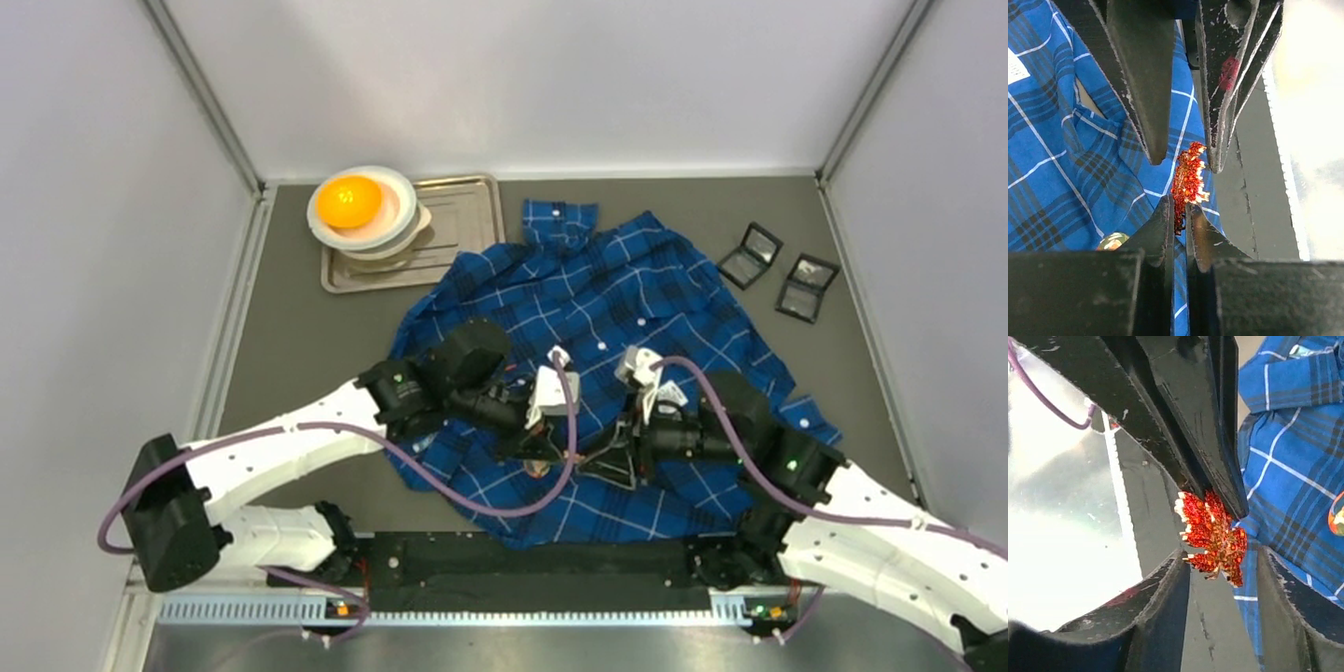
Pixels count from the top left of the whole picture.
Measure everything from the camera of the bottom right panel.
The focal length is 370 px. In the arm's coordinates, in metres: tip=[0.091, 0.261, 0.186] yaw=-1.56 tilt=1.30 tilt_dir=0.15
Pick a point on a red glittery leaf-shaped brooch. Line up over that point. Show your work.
Red glittery leaf-shaped brooch: at (1211, 534)
Going straight down, the gripper lands at: (1222, 554)
Offset right in the image: about 0.002 m
Offset up in the image: about 0.005 m
Image right, in the arm's axes = (cos(yaw), sin(yaw)) = (cos(-1.56), sin(-1.56)) = (0.011, -1.000)
Image up, in the arm's axes = (-sin(yaw), cos(yaw)) = (1.000, 0.011)
Move = offset right * image right + offset up * image up = 0.002 * (0.011, -1.000) + 0.005 * (1.000, 0.011) = (0.005, -0.002) m
Goal = tip + move = (0.091, 0.261) + (0.005, -0.002) = (0.096, 0.259) m
Distance to move = sqrt(0.005^2 + (-0.002)^2) = 0.005 m
Lined up before moving (within 0.02 m)? 0.005 < 0.02, so yes
